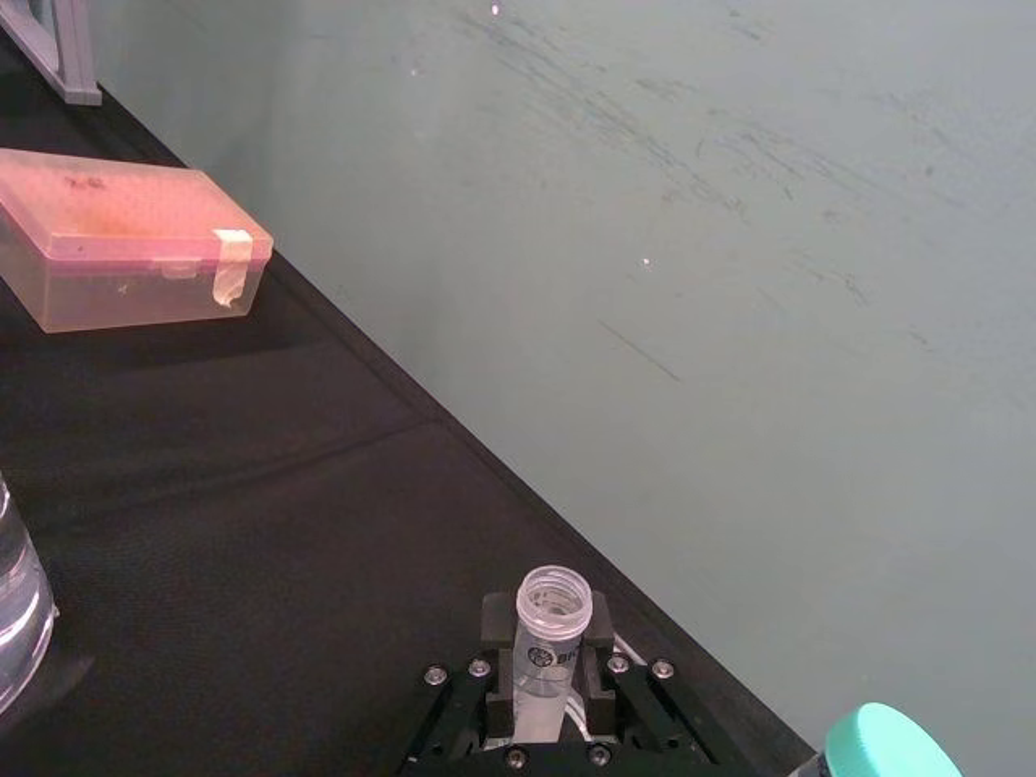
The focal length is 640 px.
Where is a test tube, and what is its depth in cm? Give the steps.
Pixel: (556, 599)
Endpoints: (513, 652), (576, 656)
Size in pixels = √((576 - 513)² + (656 - 652)²) = 63 px
Real size ≈ 1.4 cm
Distance = focal length × real size / size in pixels = 640 × 1.4 / 63 = 14.2 cm
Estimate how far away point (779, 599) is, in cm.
67.5
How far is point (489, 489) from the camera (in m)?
0.372
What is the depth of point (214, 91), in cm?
97.6
